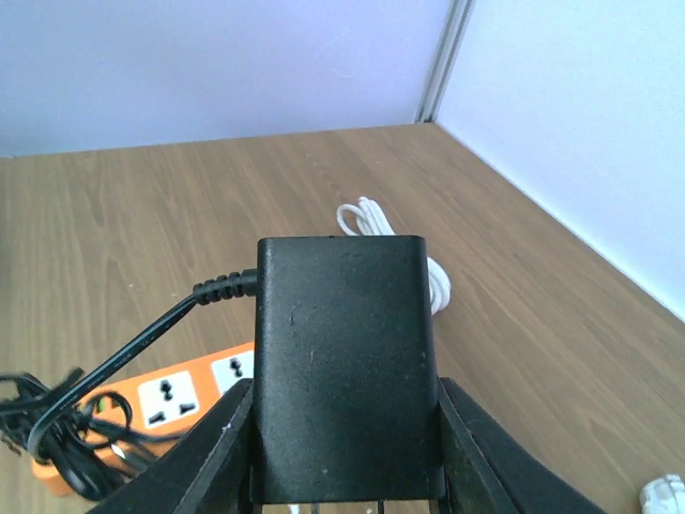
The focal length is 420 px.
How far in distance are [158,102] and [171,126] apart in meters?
0.040

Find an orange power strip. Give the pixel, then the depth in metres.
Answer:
(182, 396), 0.287 metres

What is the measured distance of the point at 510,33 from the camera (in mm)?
634

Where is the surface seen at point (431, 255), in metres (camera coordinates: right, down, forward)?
(0.103, -0.004, 0.495)

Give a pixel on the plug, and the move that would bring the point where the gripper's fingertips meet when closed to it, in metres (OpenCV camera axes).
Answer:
(345, 364), offset (0.000, -0.013, -0.018)

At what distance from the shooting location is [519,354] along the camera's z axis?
408 mm

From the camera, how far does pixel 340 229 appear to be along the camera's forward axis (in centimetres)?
50.0

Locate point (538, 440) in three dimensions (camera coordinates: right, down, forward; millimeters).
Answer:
(161, 151, 344)

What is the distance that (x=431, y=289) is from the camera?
401 millimetres

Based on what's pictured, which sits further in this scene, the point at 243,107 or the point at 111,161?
the point at 243,107

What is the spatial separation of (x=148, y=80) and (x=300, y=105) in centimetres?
23.2

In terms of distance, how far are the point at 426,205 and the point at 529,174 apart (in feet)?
0.678

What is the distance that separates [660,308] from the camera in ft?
1.636

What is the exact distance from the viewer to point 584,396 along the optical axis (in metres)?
0.384

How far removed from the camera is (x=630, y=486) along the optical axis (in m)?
0.329

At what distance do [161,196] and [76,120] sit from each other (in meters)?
0.186

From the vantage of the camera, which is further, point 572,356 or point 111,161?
point 111,161

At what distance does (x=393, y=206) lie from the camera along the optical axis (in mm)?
557

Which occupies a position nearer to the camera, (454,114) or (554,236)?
(554,236)
